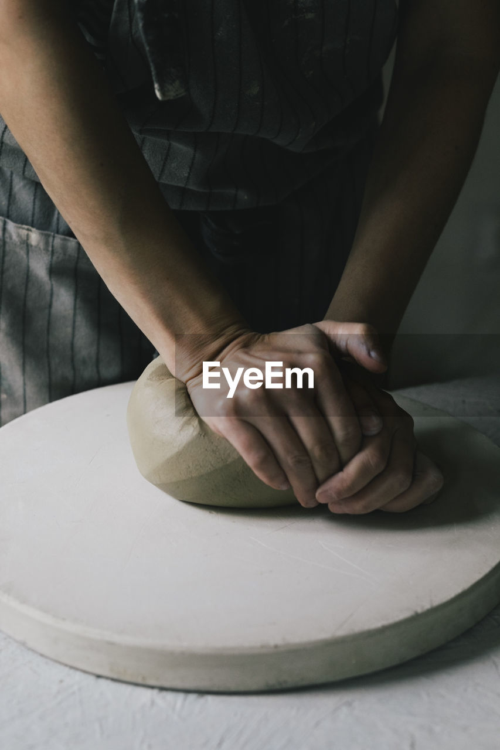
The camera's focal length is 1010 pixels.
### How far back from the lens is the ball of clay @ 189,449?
About 64.2 cm.

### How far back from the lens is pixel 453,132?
About 76.5 cm.

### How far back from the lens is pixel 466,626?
About 58.5 cm.

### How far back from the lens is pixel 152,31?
About 62.1 cm.

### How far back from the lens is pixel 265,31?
About 72.4 cm.

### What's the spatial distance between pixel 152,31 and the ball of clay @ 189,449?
About 26.0 cm.

